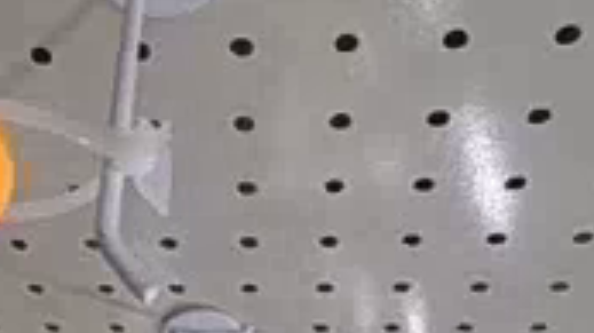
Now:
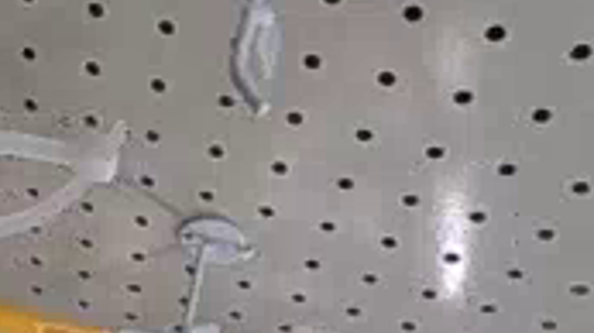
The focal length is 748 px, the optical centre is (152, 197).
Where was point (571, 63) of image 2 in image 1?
[560, 49]
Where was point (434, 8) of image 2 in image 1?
[370, 29]
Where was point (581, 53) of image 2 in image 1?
[569, 36]
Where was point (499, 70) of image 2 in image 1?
[473, 79]
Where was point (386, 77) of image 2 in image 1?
[338, 120]
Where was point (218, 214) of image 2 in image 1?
[196, 304]
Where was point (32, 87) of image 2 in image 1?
out of view
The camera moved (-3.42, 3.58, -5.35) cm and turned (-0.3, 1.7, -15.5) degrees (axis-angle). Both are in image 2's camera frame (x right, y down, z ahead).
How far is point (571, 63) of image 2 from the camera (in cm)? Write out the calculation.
Match in image 1: (560, 49)
Lens distortion: small
Corrected for the turn = (560, 49) rotated by (0.3, -1.7, 15.5) degrees = (557, 157)
Shift in y = 157 - 63 = 94 px
Pixels from centre = 157 - 197 = -40 px
Depth = (focal length * move down - pixels from centre * move ahead) / shift = (748 * 3.58 - (-40) * (-5.35)) / 94 = (2677.84 - 214) / 94 = 2463.84 / 94 = 26.2 cm
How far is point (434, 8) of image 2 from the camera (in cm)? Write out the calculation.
Match in image 1: (370, 29)
Lens distortion: small
Corrected for the turn = (370, 29) rotated by (0.3, -1.7, 15.5) degrees = (384, 87)
Shift in y = 87 - 8 = 79 px
Pixels from centre = 87 - 197 = -110 px
Depth = (focal length * move down - pixels from centre * move ahead) / shift = (748 * 3.58 - (-110) * (-5.35)) / 79 = (2677.84 - 588.5) / 79 = 2089.34 / 79 = 26.4 cm
